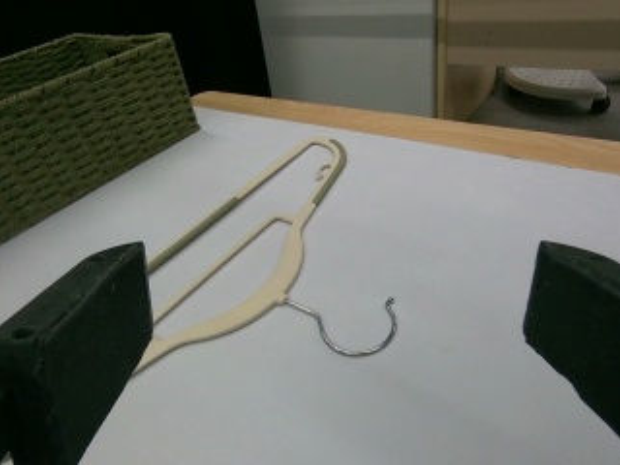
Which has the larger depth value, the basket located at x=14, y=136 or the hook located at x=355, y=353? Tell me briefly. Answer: Looks like the basket.
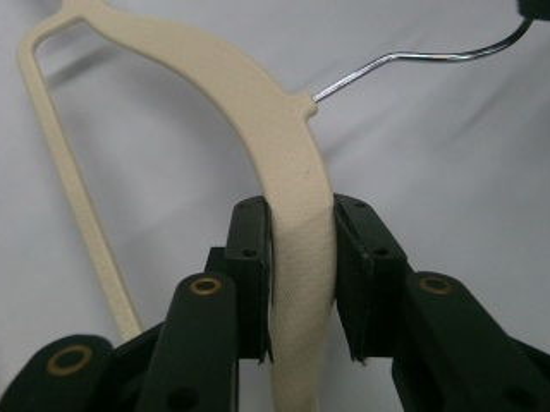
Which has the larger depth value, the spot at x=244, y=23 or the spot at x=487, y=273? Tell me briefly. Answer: Looks like the spot at x=244, y=23.
